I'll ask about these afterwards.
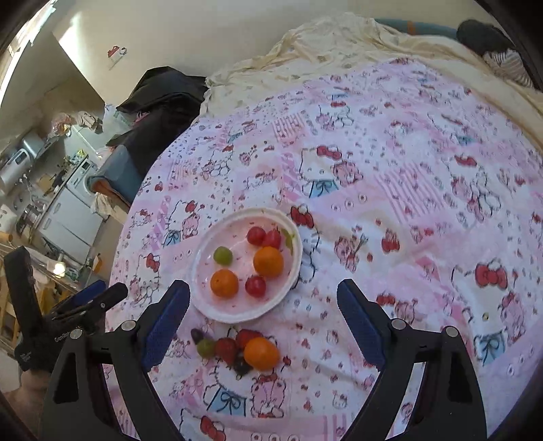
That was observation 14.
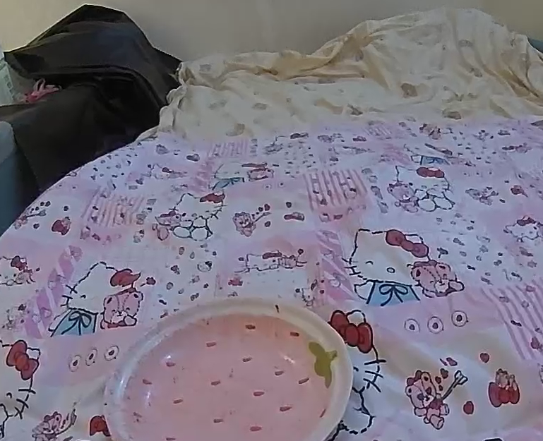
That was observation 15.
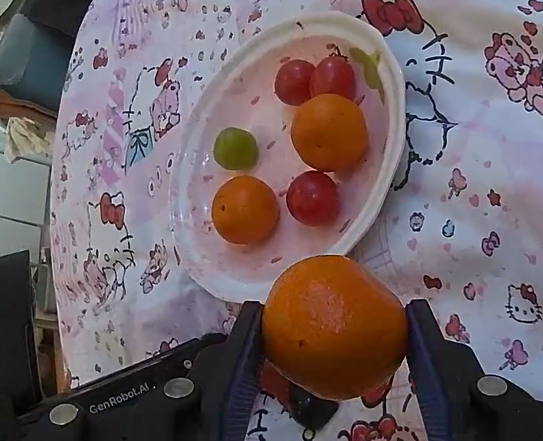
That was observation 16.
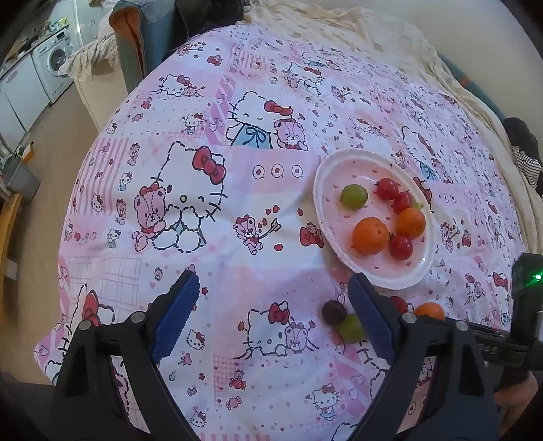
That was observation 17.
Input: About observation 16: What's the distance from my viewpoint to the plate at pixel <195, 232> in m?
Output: Close to 0.296 m.
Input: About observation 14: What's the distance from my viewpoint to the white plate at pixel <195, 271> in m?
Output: That's 0.346 m.
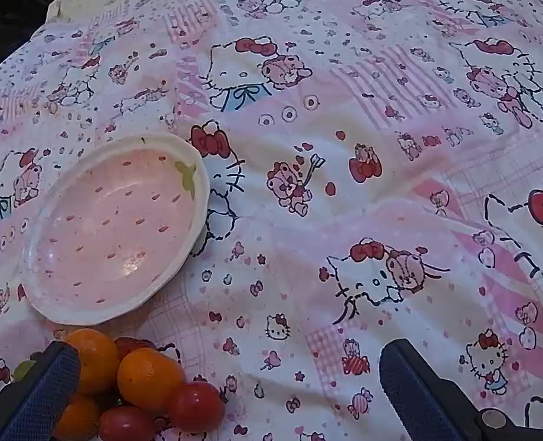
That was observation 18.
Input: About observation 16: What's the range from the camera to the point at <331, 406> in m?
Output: Somewhere near 0.196 m.
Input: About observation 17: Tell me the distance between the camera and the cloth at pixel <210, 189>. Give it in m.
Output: The depth is 0.215 m.
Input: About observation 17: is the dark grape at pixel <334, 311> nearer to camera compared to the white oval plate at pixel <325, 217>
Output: Yes
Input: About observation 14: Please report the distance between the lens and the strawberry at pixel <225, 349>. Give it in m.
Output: It's 0.243 m away.
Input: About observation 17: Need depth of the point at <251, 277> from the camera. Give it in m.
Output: Depth: 0.180 m.
